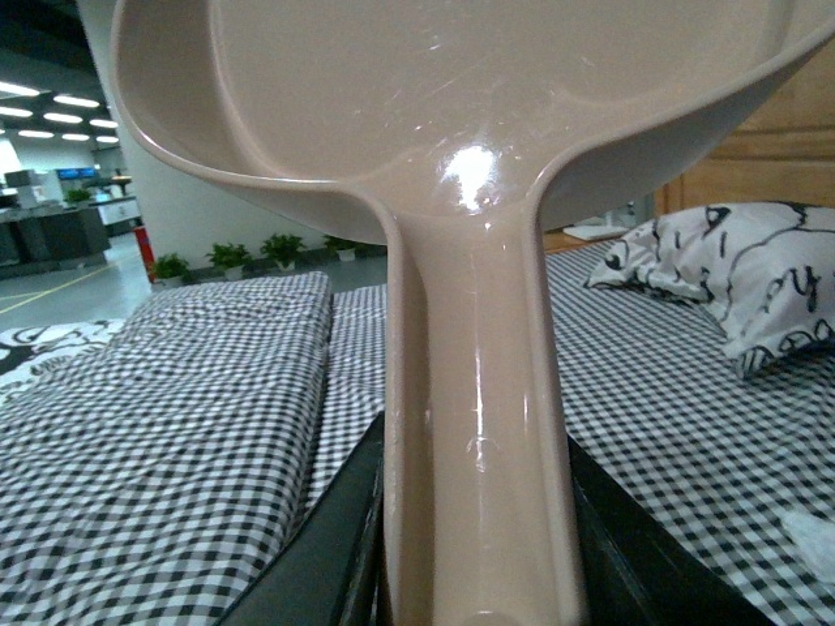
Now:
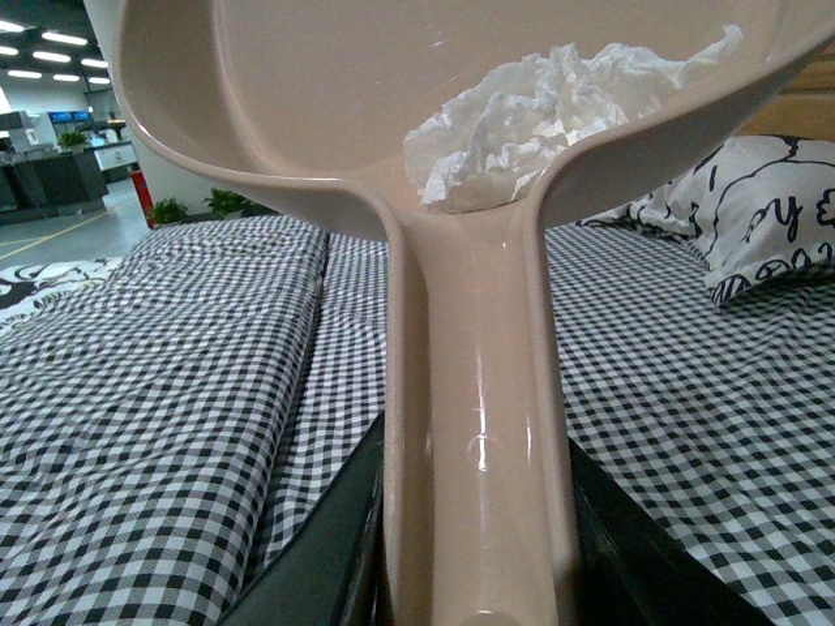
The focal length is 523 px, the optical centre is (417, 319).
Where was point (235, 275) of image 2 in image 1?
[240, 343]
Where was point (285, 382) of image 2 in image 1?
[294, 466]
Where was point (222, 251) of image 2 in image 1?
[226, 315]
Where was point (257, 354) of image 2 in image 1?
[265, 434]
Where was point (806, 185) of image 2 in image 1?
[822, 255]
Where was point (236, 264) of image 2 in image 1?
[241, 330]
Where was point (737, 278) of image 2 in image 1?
[759, 350]
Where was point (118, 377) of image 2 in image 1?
[117, 462]
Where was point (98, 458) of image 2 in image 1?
[93, 561]
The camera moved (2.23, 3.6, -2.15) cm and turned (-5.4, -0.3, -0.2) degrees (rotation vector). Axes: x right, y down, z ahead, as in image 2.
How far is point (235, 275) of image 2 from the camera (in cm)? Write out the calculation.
Same point in image 1: (240, 343)
Lens distortion: small
Corrected for the turn = (240, 343) rotated by (5.4, 0.3, 0.2) degrees = (243, 293)
Parallax in y = 293 − 275 = 18 px
Pixels from centre = 293 − 319 = -26 px
Depth = (focal length × move down − pixels from centre × move ahead) ÷ parallax = (523 × 3.6 − (-26) × (-2.15)) ÷ 18 = (1882.8 − 55.9) ÷ 18 = 1826.9 ÷ 18 = 101.5 cm
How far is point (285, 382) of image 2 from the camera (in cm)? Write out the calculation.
Same point in image 1: (294, 466)
Lens distortion: small
Corrected for the turn = (294, 466) rotated by (5.4, 0.3, 0.2) degrees = (299, 413)
Parallax in y = 413 − 382 = 31 px
Pixels from centre = 413 − 319 = 94 px
Depth = (focal length × move down − pixels from centre × move ahead) ÷ parallax = (523 × 3.6 − 94 × (-2.15)) ÷ 31 = (1882.8 − (-202.1)) ÷ 31 = 2084.9 ÷ 31 = 67.3 cm
